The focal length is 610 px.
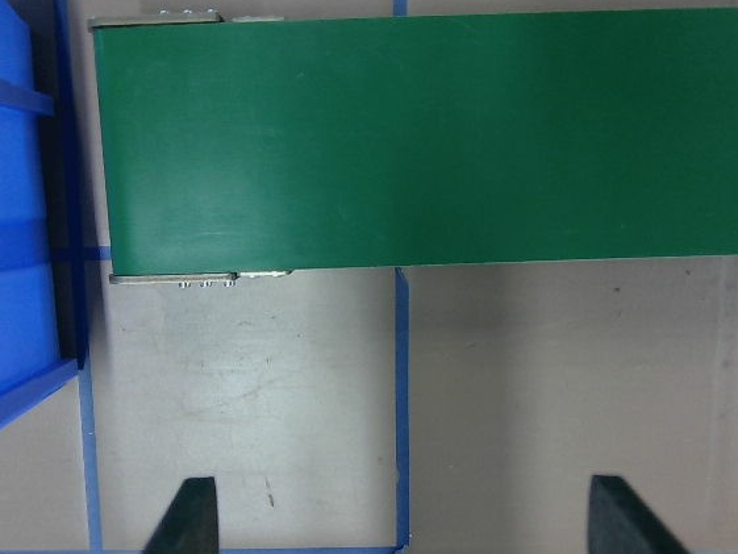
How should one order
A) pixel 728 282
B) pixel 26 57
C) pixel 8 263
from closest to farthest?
pixel 8 263 → pixel 26 57 → pixel 728 282

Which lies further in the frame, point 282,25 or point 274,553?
point 274,553

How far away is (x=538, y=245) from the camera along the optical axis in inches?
15.07

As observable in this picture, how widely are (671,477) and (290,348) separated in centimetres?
31.1

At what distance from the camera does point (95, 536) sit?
0.47 metres

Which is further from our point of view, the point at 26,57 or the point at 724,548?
the point at 724,548

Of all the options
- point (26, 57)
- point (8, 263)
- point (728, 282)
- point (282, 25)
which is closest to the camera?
point (282, 25)

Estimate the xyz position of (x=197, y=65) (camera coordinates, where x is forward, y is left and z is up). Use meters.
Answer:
(0.365, 0.103, 0.128)

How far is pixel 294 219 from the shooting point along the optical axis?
378 mm

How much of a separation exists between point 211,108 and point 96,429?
264mm

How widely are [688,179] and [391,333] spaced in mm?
223

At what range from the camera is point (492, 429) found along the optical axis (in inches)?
18.45

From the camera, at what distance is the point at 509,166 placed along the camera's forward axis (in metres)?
0.38

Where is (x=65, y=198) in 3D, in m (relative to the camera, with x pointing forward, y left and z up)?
(0.441, 0.221, 0.058)

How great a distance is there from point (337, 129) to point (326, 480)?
0.27 meters

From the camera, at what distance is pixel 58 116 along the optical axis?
1.422 ft

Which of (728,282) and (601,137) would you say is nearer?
(601,137)

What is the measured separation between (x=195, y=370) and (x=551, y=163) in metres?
0.29

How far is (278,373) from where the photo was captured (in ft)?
1.51

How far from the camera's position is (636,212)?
38.1cm

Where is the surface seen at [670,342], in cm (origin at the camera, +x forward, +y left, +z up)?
(46.2, -22.6, -4.9)

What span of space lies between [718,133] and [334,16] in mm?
263

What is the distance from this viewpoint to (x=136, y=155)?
371 mm
